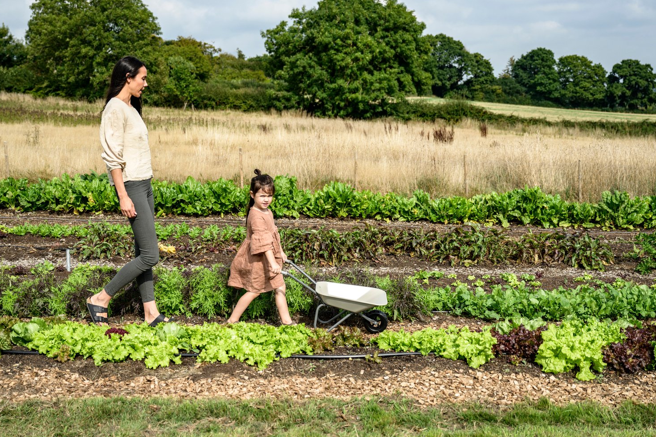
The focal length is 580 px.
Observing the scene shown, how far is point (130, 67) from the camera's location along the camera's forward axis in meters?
4.21

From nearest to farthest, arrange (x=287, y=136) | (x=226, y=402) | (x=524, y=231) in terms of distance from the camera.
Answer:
(x=226, y=402), (x=524, y=231), (x=287, y=136)

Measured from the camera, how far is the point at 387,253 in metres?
6.86

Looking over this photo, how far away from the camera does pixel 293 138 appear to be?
15811 mm

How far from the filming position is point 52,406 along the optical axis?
339cm

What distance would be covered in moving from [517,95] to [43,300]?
76.2 meters

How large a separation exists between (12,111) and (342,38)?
52.7 feet

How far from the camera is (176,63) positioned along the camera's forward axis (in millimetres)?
37898

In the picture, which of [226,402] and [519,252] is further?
[519,252]

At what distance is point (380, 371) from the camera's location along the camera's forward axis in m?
4.01

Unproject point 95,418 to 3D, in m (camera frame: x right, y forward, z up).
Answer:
(-1.29, 3.22, -1.10)

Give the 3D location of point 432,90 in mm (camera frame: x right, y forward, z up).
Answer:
(12540, 69872, 15395)

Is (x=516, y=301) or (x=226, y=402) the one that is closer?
(x=226, y=402)

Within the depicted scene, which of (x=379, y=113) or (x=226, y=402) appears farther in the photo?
(x=379, y=113)

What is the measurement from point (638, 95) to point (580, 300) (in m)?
71.9

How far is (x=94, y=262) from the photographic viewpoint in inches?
255

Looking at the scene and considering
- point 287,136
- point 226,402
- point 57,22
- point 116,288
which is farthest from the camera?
point 57,22

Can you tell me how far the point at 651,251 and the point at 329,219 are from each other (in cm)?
433

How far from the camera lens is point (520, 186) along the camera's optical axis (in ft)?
36.9

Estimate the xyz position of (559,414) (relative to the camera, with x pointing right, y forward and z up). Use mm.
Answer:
(1339, 3408, -1135)

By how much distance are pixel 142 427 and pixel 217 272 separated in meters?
2.10

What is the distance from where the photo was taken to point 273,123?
22269 millimetres

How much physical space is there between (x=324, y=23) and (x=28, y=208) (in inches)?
947
